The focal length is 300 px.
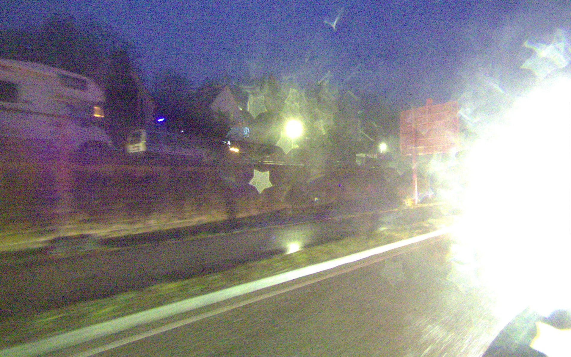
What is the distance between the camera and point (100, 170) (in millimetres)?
8179

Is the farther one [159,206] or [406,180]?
[406,180]

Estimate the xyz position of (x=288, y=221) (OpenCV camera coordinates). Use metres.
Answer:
(0.23, 1.63, 10.85)

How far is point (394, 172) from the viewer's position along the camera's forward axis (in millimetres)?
37945

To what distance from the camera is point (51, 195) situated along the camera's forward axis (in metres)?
7.15

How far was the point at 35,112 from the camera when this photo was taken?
7.14m

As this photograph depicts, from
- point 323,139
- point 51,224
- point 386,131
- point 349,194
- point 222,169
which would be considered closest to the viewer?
point 51,224

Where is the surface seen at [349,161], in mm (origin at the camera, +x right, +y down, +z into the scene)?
(5861, -1150, 25591)

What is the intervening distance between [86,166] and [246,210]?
22.2 ft

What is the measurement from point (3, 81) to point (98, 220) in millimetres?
4633

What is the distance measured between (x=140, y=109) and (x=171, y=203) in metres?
24.8

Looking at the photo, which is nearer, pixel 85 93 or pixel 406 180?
pixel 85 93

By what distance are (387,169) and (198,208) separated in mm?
28979

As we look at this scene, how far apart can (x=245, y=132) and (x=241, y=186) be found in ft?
89.1

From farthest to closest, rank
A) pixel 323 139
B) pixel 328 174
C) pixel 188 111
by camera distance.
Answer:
pixel 323 139 > pixel 188 111 > pixel 328 174

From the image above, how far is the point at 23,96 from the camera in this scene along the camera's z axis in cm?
852

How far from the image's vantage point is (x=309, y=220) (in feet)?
34.4

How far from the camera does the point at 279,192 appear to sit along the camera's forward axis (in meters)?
15.7

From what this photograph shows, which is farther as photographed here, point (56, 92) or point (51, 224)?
point (56, 92)

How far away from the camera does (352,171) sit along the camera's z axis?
83.6ft

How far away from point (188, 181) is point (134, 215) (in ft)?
7.47

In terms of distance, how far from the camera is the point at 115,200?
331 inches

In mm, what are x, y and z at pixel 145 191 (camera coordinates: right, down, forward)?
(-4274, 495, 9248)
